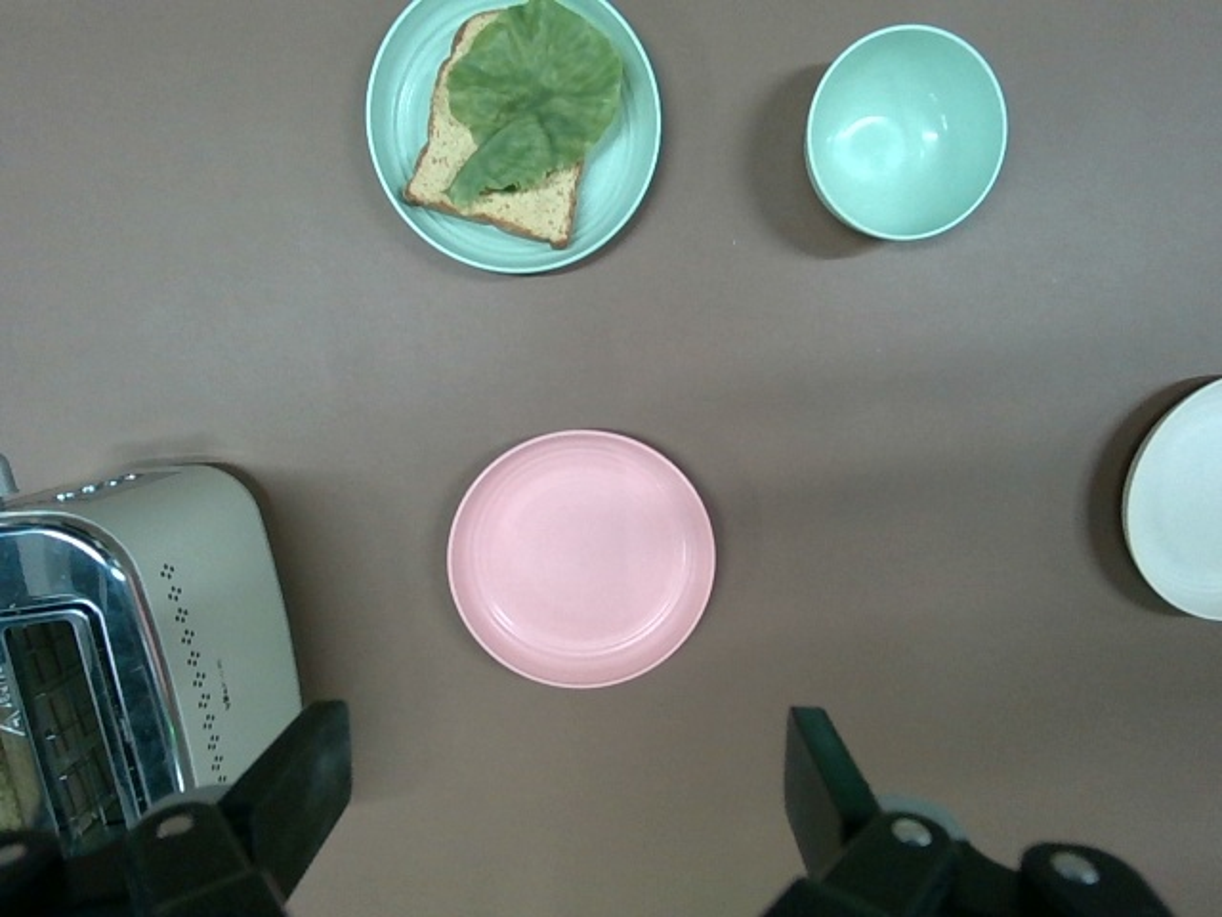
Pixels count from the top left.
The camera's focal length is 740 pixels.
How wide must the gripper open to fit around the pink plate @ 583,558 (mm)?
about 201 mm
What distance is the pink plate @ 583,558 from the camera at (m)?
about 0.569 m
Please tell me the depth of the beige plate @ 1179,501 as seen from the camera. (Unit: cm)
about 57.7 cm
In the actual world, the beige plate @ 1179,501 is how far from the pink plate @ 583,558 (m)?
about 0.470 m
